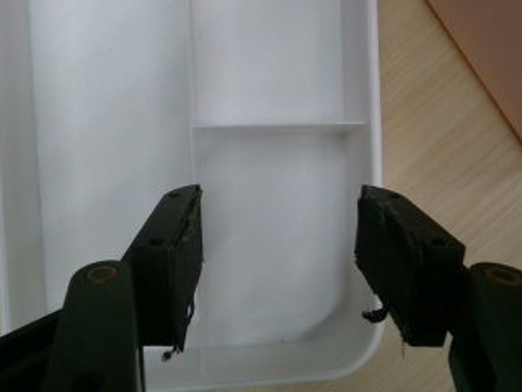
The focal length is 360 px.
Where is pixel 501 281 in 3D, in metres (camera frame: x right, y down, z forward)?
(0.046, 0.016, 0.068)

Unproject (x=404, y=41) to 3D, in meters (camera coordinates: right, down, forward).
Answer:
(0.072, -0.078, 0.181)

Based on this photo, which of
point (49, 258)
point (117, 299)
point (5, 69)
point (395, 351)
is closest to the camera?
point (117, 299)

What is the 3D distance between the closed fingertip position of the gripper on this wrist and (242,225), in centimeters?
6.3

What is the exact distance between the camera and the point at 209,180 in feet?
0.563

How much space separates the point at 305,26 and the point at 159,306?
0.152 meters

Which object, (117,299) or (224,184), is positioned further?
(224,184)

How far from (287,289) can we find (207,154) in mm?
78

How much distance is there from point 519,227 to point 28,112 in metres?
0.252

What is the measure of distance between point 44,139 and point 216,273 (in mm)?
103

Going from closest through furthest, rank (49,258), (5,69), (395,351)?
1. (5,69)
2. (49,258)
3. (395,351)

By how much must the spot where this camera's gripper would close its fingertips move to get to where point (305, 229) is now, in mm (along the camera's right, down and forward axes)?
(16, 9, 64)

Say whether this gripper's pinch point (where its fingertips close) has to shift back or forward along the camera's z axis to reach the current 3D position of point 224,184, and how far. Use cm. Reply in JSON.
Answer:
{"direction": "forward", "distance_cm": 5.9}

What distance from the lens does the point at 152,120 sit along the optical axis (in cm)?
16.8

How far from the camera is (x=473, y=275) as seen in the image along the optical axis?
70 mm

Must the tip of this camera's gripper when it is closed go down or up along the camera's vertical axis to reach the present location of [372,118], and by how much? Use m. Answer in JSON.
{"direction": "up", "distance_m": 0.041}

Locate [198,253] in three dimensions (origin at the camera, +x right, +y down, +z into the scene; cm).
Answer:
(-1.8, 1.7, 10.1)

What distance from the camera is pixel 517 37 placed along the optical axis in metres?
0.150

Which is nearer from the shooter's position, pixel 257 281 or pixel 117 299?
pixel 117 299

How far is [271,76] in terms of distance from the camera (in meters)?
0.173

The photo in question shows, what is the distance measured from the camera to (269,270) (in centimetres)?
17.6

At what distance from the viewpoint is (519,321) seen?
5.9cm

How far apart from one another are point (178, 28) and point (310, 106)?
74 mm

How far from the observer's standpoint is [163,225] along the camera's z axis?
0.269 ft

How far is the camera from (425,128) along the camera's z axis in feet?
0.601

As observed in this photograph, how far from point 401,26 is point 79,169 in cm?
17.4

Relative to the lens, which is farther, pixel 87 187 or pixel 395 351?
pixel 395 351
